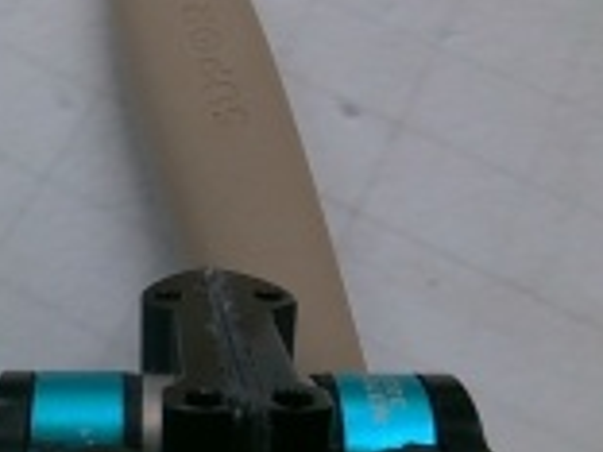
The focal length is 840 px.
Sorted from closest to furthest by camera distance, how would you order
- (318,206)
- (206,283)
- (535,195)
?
(206,283) → (318,206) → (535,195)

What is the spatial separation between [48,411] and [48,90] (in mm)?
82

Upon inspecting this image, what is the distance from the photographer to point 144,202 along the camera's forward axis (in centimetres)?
13.6

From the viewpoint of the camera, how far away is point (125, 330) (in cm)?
12.5

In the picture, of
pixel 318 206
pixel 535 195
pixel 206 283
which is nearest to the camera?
pixel 206 283

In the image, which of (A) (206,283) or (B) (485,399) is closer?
(A) (206,283)

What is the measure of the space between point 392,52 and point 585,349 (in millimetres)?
62

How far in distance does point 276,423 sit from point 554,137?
0.103m

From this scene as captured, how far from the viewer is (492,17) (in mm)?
171

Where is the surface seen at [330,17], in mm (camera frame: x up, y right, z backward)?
(38, 4, -163)

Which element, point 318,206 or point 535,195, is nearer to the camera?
point 318,206

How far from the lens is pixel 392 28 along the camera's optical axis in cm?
16.5

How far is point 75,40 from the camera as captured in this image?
0.490 ft

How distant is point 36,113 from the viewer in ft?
0.459

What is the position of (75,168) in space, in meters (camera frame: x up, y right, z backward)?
(0.010, -0.038, -0.137)

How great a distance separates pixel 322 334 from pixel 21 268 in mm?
51

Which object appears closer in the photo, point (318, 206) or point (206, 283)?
point (206, 283)

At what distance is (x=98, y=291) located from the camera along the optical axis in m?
0.127

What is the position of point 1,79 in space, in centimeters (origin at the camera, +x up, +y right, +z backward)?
(2.6, -5.2, -14.2)

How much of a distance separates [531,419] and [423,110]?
0.056 m

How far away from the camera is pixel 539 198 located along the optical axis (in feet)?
0.500

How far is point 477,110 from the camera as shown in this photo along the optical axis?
0.159m

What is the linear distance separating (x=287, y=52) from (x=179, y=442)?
99mm
